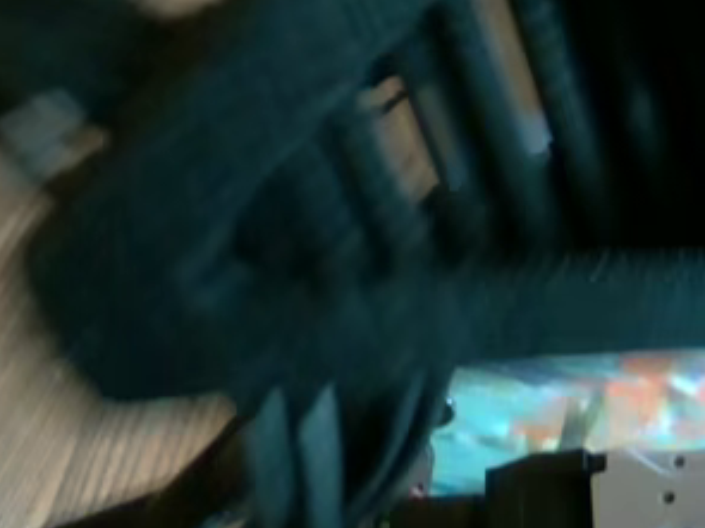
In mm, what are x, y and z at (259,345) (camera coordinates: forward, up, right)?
(67, -7, -8)

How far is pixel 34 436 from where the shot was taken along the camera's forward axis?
0.290 metres

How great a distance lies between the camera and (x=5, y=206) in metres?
0.304

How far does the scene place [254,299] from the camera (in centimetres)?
6.6

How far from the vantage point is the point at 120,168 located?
59 millimetres

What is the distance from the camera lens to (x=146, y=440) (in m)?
0.348

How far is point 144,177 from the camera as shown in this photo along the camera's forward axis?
60mm

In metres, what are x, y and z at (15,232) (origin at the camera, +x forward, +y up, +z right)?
(0.305, 0.013, -0.138)

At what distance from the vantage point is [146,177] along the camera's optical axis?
6.0cm

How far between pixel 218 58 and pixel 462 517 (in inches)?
16.27

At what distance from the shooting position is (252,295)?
6.5 cm

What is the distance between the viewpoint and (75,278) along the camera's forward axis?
0.200 feet

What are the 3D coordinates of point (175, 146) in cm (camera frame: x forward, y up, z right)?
(6.0, 0.9, -1.4)
